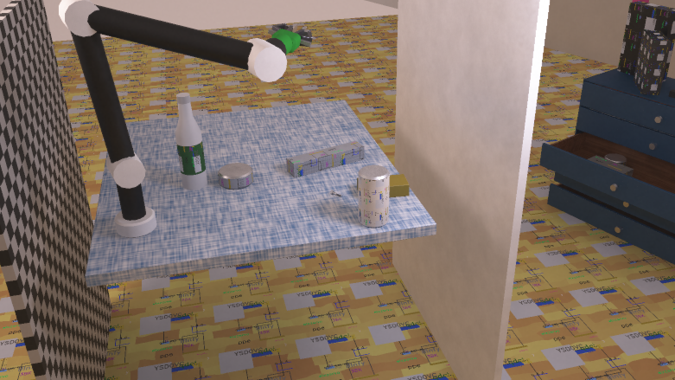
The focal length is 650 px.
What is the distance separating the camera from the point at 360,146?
167.1 cm

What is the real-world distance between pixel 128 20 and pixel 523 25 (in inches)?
29.72

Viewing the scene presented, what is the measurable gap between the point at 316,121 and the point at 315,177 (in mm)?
370

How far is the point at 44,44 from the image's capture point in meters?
1.70

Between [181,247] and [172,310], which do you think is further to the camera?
[172,310]

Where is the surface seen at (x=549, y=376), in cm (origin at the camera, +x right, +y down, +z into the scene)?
(62.5, 55.1, 192.0)

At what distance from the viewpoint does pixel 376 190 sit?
1342mm

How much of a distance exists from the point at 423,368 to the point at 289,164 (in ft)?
2.60

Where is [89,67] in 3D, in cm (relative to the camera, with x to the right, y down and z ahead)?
(-46.3, -22.7, 120.1)

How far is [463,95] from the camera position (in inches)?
63.30

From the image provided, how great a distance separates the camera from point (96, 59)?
1.20 metres

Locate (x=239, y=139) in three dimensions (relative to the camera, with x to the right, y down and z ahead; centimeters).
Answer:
(-27.6, -14.2, 182.2)

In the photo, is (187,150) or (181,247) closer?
(181,247)

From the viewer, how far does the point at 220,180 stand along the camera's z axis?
61.29 inches

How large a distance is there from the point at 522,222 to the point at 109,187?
1741 millimetres

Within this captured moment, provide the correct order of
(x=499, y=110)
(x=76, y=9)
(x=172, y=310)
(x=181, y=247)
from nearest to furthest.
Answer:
(x=76, y=9) < (x=181, y=247) < (x=499, y=110) < (x=172, y=310)

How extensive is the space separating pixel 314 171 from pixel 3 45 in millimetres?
740

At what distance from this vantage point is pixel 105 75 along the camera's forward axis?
1.22 meters

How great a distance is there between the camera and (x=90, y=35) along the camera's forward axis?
117.6 cm

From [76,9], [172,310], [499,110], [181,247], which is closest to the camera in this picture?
[76,9]

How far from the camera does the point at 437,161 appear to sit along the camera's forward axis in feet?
6.05

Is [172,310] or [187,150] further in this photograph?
[172,310]

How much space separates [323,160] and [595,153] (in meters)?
1.59
